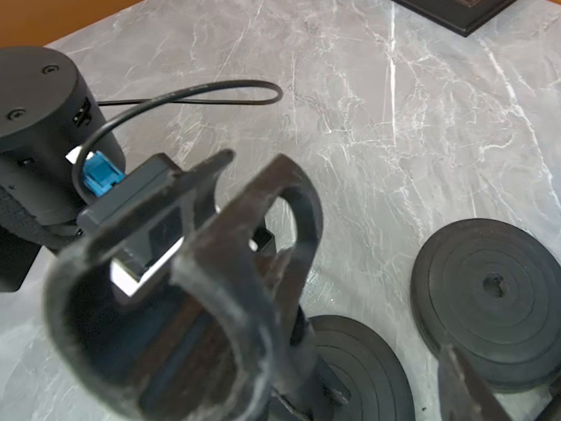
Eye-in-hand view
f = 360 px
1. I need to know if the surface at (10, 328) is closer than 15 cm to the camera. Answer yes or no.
no
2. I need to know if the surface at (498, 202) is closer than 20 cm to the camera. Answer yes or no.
no
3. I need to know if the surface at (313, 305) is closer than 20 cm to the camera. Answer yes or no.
no
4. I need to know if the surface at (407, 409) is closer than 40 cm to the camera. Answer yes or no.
yes
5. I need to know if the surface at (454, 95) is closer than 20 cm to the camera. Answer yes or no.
no
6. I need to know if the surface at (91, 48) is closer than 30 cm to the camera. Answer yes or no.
no
